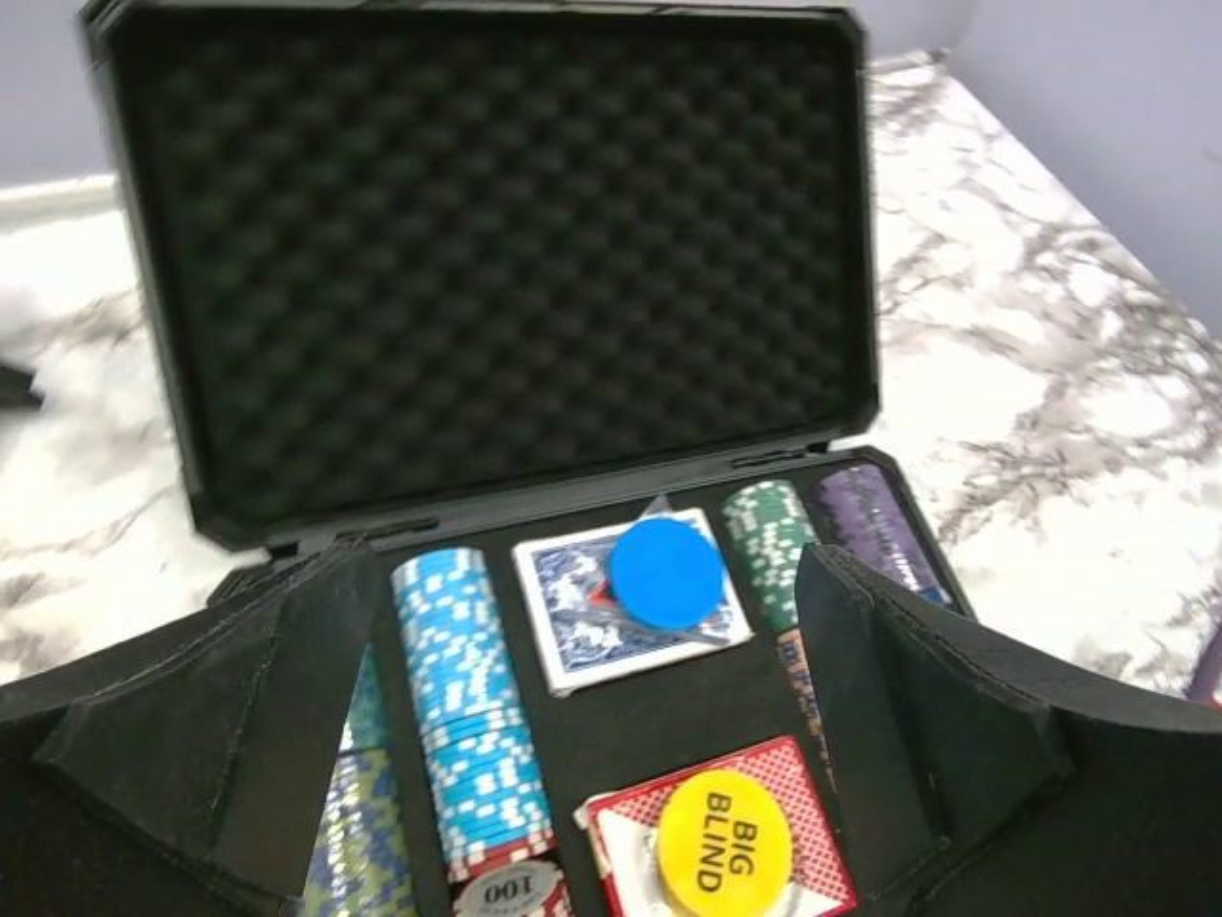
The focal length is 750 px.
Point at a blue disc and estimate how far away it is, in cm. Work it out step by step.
Position in the image: (663, 568)
Endpoints: (625, 533), (707, 616)
Apparent size = √((707 - 625)² + (616 - 533)²) = 117 px
True size ≈ 4.8 cm
Depth = focal length · true size / apparent size = 750 · 4.8 / 117 = 30.8 cm
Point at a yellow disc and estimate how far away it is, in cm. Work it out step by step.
Position in the image: (722, 830)
Endpoints: (657, 843), (791, 843)
Apparent size = 791 - 657 = 134 px
True size ≈ 5.0 cm
Depth = focal length · true size / apparent size = 750 · 5.0 / 134 = 28.0 cm
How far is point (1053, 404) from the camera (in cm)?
52.2
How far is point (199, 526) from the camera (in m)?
0.30
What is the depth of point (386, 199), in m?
0.32
